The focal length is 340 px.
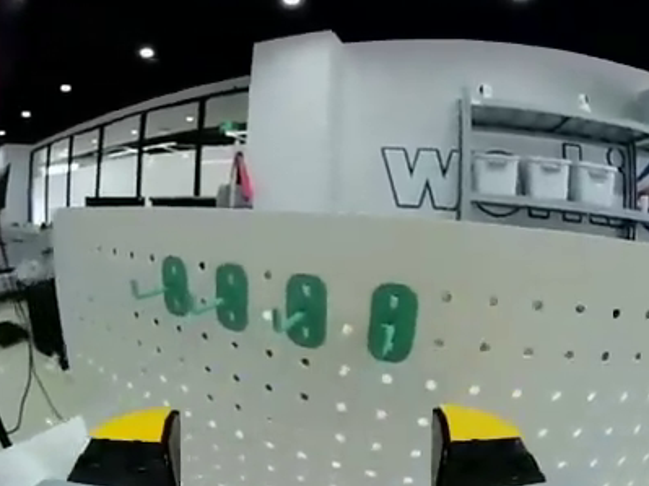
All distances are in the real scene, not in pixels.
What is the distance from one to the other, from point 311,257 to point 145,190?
4573 mm

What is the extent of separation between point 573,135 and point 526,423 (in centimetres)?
265.0

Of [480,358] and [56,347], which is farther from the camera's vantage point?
[56,347]

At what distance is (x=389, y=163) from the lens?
2.550 m

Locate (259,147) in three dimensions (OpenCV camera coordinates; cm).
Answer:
(-51.0, -76.6, 262.7)

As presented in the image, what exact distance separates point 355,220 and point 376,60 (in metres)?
2.781

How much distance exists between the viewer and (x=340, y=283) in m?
0.187

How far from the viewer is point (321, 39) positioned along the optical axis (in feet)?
7.867

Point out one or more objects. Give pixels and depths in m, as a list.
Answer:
- upright white pegboard (561, 387): 0.147 m

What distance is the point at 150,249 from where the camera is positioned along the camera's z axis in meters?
0.237

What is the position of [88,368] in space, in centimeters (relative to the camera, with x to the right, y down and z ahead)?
(-26.1, 13.9, 29.9)

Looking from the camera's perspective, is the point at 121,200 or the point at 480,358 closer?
the point at 480,358

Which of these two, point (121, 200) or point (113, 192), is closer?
point (121, 200)

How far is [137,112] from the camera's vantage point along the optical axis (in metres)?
4.042

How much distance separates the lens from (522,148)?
217.9cm

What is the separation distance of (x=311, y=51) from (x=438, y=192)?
1.479 metres

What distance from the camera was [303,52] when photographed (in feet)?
8.036

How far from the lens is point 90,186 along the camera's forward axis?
440.6 centimetres
